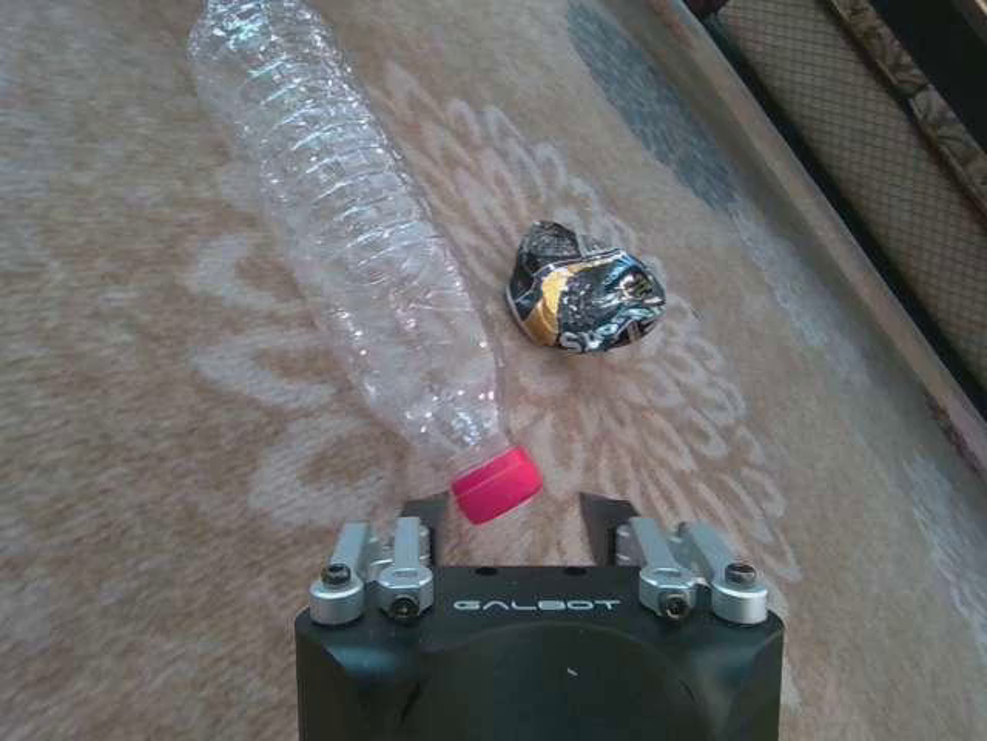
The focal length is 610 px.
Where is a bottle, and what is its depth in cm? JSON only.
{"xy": [347, 233], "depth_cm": 21.4}
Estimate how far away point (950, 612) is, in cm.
60.5
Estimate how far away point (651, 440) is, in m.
0.378
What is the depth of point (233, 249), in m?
0.235
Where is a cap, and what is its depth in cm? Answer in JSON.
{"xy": [497, 483], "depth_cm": 20.2}
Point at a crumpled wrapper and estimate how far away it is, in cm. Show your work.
Position in the image: (586, 289)
Edge pixels: (512, 269), (651, 325)
Span in the image = sqrt((651 - 512)**2 + (325 - 269)**2) = 150 px
Real span ~ 8.6 cm
Distance from the camera = focal length * real span / span in the image = 610 * 8.6 / 150 = 35.0 cm
